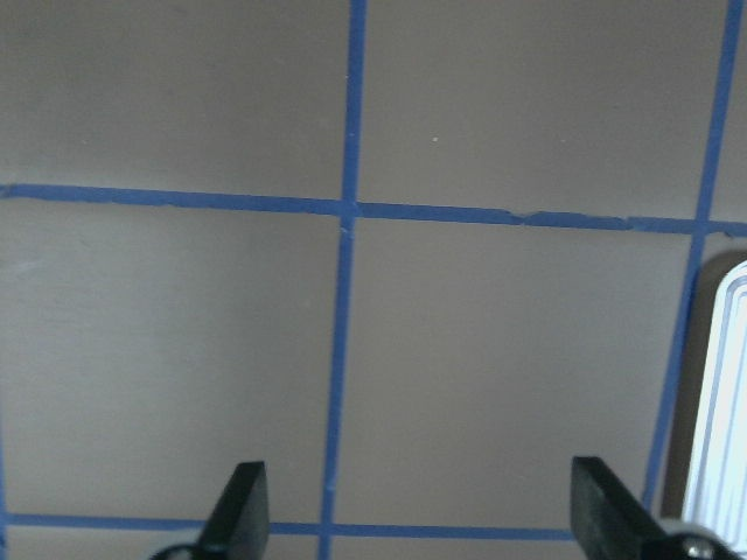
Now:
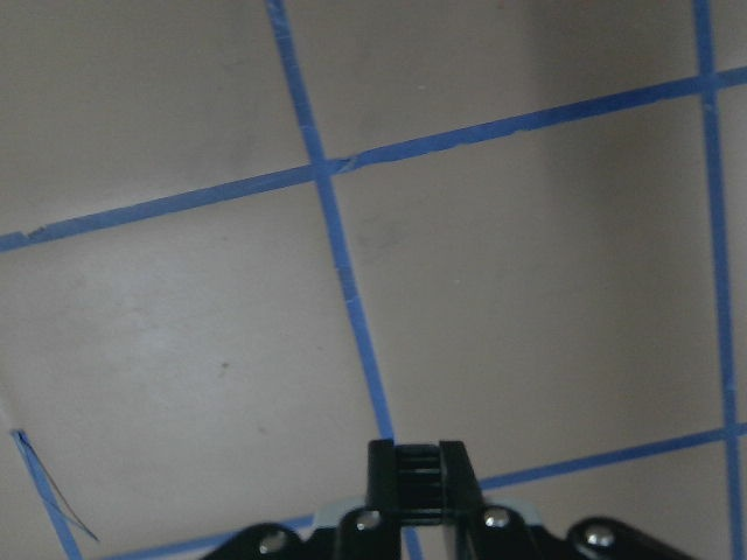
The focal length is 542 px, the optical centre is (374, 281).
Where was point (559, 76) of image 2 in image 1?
[213, 166]
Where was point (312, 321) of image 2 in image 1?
out of view
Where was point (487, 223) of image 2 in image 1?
[128, 280]
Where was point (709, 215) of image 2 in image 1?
[337, 326]
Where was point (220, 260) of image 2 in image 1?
out of view
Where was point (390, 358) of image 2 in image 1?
[16, 382]
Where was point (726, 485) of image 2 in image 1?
out of view
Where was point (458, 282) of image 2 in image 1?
[92, 327]
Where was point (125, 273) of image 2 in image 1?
out of view
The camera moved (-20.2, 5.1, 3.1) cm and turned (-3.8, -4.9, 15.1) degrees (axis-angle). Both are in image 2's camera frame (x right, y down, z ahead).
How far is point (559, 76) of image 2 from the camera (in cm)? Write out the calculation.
Same point in image 1: (213, 166)
Lens distortion: small
With the camera's turn undone = (213, 166) rotated by (3.8, 4.9, -15.1) degrees = (231, 171)
Disparity in x = 231 - 559 = -328 px
Pixels from centre = 231 - 374 = -143 px
Depth = (focal length × move right - pixels from centre × move ahead) / disparity = (542 × (-20.2) - (-143) × 3.1) / (-328) = (-10948.4 - (-443.3)) / (-328) = -10505.1 / (-328) = 32.0 cm
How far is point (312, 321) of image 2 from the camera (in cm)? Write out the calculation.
Same point in image 1: out of view, so can't triangulate
Depth by eye ≈ 35.6 cm
